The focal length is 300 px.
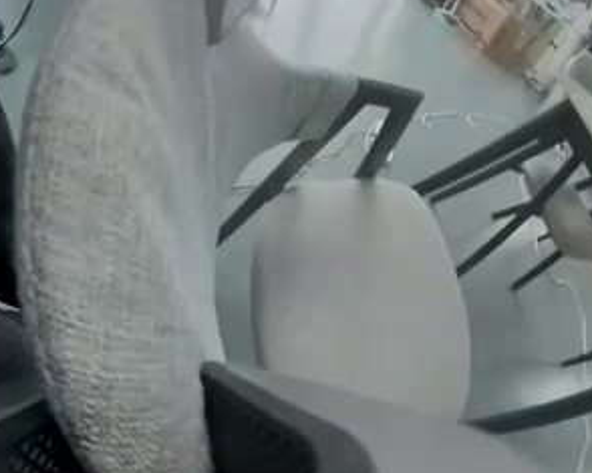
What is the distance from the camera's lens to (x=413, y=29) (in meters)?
2.312

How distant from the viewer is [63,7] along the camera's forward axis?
1.044 metres

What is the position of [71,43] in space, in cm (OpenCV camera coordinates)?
(-5.1, -4.9, 5.1)

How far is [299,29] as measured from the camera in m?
1.635

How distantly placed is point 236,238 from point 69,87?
0.900 metres

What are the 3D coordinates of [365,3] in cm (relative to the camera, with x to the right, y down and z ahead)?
(71.7, -186.3, 223.2)

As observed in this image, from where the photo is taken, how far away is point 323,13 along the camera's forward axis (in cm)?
185.6

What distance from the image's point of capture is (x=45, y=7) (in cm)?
99.5

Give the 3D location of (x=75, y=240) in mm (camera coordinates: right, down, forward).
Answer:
(-39, 1, 45)

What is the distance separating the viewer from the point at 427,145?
1.546 metres

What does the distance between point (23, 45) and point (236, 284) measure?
1.482 m

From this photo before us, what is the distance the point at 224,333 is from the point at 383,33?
2273 millimetres

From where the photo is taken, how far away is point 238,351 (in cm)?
81.6

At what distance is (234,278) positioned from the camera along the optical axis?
88.6 cm

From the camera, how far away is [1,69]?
0.727m
